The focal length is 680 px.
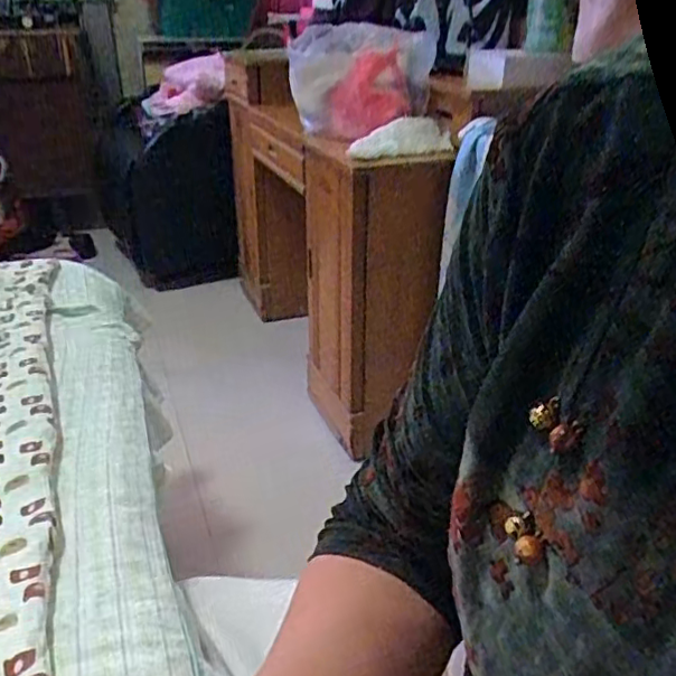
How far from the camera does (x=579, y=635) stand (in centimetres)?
22.1

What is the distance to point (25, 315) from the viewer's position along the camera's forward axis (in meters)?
0.778

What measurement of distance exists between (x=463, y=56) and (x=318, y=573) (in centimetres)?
113.6

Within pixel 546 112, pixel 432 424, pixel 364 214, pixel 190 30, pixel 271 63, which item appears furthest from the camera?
pixel 190 30

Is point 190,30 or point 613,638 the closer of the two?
point 613,638

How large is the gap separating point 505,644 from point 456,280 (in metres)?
0.143

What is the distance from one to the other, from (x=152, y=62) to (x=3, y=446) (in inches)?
78.53

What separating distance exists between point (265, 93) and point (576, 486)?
1.515 m

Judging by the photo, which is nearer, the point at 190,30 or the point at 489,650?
the point at 489,650

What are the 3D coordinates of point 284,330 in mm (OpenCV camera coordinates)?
(-159, -22, 2022)

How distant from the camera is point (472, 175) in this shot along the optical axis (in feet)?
3.625

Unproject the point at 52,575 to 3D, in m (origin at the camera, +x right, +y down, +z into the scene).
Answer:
(-0.186, 0.155, 0.440)

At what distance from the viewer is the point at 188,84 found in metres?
1.794

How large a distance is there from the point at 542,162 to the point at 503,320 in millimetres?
59

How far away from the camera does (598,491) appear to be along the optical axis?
219 mm

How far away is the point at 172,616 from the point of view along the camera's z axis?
0.439 m

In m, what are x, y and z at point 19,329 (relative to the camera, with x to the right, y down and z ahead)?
(-0.347, -0.009, 0.739)

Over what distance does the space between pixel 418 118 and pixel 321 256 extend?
32.3 cm

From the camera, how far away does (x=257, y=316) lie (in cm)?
198.6

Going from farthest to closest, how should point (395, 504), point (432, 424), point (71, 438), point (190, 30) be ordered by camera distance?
point (190, 30) > point (71, 438) > point (395, 504) > point (432, 424)

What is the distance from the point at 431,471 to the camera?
30.8cm

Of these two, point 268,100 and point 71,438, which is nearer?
point 71,438

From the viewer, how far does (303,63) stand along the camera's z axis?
1218 mm
